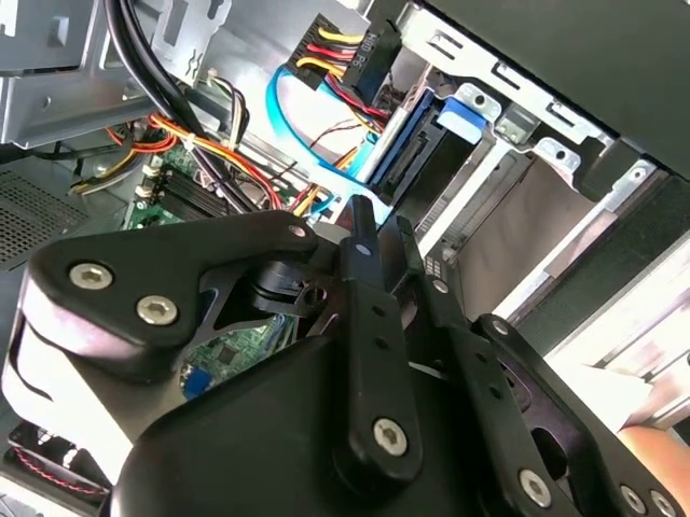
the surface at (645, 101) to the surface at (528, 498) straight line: 124mm
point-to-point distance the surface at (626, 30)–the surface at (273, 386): 137mm
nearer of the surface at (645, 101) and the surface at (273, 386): The surface at (273, 386)
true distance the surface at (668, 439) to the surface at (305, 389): 443mm
